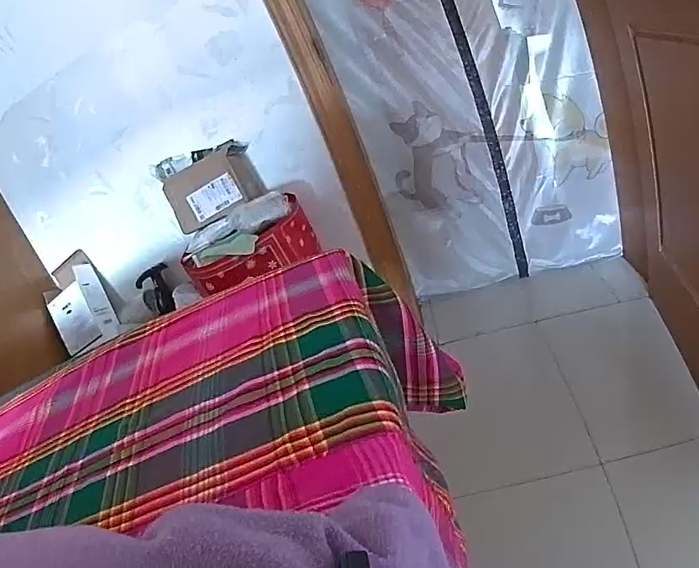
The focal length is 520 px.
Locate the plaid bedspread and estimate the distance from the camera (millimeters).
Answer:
(174, 412), 369 millimeters

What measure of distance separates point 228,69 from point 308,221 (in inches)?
18.16

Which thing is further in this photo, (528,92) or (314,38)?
(528,92)

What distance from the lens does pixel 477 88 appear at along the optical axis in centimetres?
150.9

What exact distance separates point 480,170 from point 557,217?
0.317 meters

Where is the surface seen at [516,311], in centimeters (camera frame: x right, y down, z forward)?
(52.7, 6.8, 158.4)

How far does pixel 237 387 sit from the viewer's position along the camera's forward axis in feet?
1.204

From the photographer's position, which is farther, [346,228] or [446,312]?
[446,312]

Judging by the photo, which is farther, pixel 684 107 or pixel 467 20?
pixel 467 20

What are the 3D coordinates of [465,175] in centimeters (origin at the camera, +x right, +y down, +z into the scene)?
(36.8, -36.6, 162.8)

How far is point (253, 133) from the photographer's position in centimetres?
131.0

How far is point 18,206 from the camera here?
1372 mm

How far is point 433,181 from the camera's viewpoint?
163.5 cm

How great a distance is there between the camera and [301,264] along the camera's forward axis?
53.9 cm

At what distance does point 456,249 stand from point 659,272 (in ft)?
2.235

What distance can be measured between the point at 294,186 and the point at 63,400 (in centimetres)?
99.3

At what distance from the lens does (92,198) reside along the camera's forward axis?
4.518 ft

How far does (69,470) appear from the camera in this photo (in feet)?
1.143
